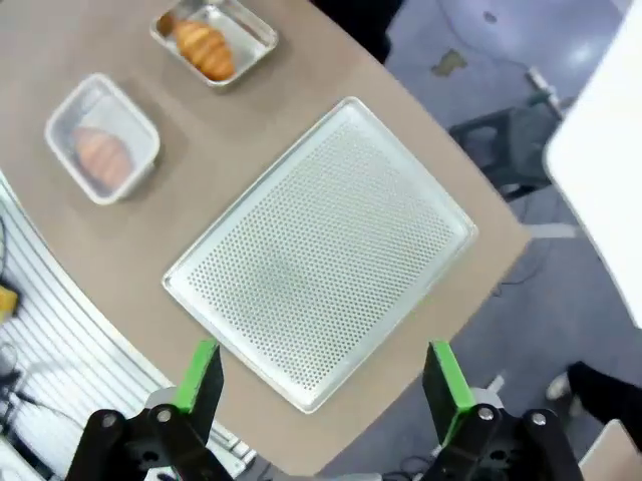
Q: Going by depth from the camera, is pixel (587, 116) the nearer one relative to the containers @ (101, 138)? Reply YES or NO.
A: NO.
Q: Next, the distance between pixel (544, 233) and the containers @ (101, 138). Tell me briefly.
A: Around 111.6 cm, point to point.
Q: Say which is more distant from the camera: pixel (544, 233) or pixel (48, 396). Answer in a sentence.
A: It's pixel (544, 233).
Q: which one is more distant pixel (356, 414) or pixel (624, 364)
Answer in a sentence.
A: That's pixel (624, 364).
